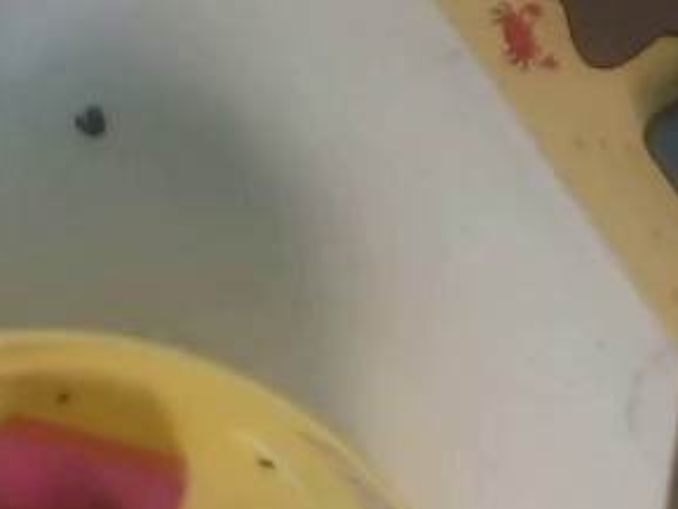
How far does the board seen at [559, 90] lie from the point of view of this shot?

23.4 cm.

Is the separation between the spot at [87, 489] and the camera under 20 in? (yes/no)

Yes.

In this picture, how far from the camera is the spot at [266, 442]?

23.6 cm.

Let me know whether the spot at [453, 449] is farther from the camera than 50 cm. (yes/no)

No.

